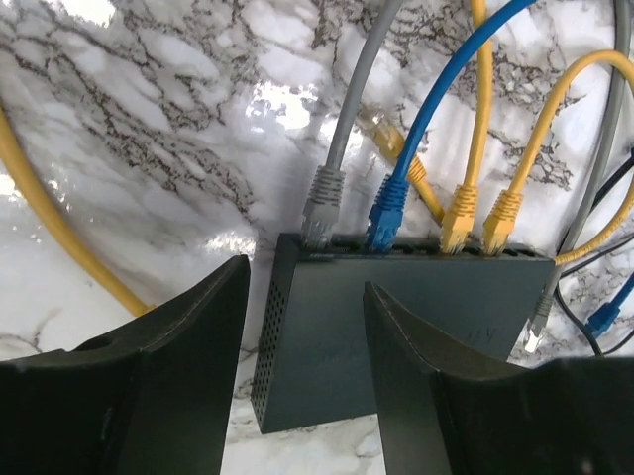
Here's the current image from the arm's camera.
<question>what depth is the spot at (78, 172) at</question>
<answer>Around 13.6 centimeters.</answer>
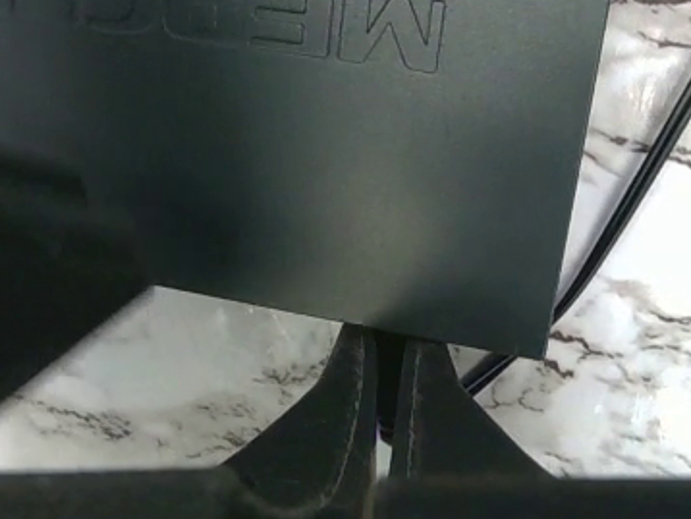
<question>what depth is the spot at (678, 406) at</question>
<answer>Around 14.5 centimeters.</answer>
